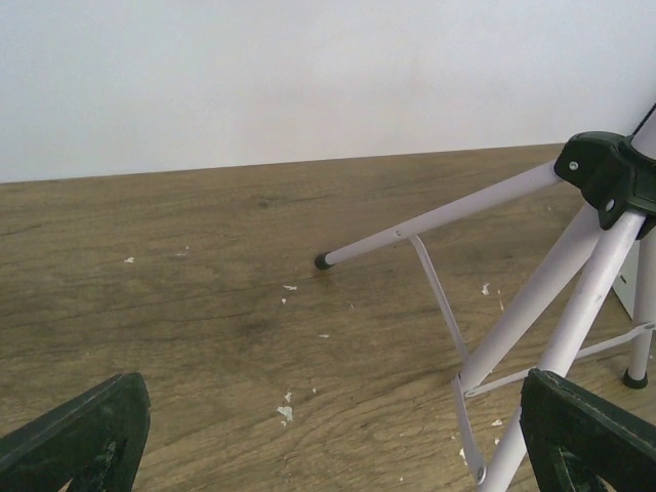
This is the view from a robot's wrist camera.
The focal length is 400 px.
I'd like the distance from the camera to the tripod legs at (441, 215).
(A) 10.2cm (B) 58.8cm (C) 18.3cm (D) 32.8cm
D
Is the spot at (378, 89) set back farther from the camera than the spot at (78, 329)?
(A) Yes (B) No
A
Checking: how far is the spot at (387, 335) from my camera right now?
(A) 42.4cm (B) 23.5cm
A
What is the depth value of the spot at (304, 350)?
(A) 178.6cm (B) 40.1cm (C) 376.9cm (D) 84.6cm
B
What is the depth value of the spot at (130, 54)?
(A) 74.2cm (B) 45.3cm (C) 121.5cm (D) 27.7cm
B
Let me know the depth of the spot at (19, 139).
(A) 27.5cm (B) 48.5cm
B
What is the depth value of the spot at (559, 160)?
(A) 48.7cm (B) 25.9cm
B
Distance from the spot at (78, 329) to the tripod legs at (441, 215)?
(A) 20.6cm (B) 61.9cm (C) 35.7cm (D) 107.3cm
C
